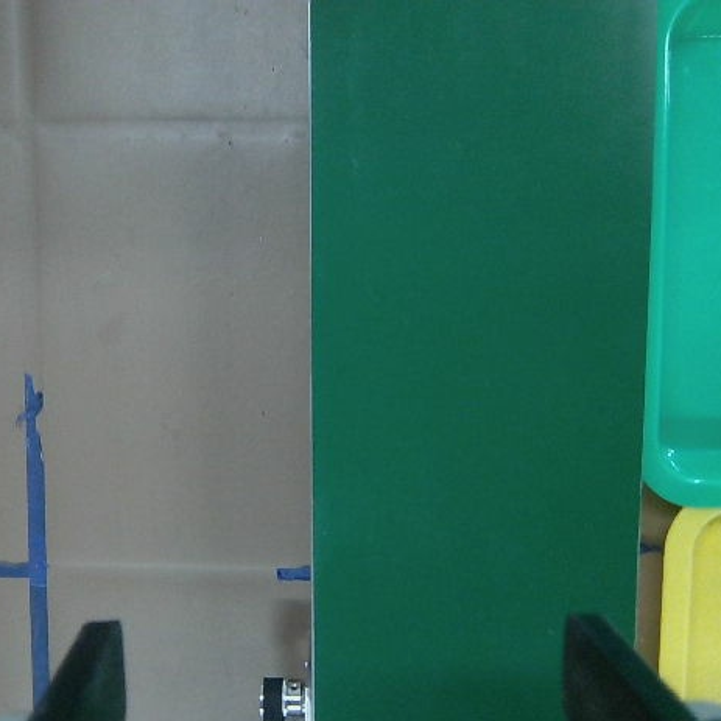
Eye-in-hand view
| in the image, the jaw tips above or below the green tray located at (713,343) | below |
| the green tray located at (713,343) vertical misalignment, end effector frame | up by 5.4 cm |
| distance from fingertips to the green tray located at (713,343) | 31.7 cm |
